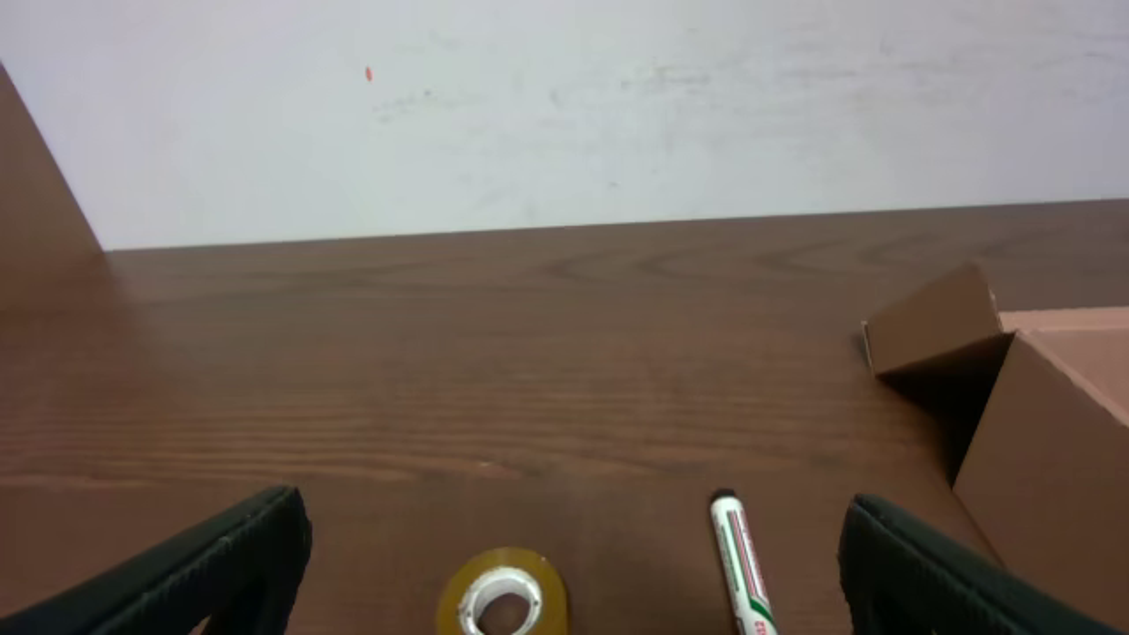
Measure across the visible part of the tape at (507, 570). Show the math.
Actual span: about 5.1 cm
Edges: (445, 590), (563, 590)
Span in the image = 563 - 445 = 118 px
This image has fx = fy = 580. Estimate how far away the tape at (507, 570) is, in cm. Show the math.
Depth = focal length * actual span / span in the image = 580 * 5.1 / 118 = 25.1 cm
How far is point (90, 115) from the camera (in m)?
0.552
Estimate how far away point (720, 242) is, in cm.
55.5
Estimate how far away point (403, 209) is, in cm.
59.3
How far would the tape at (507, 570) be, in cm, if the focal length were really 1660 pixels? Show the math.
Depth = focal length * actual span / span in the image = 1660 * 5.1 / 118 = 71.7 cm
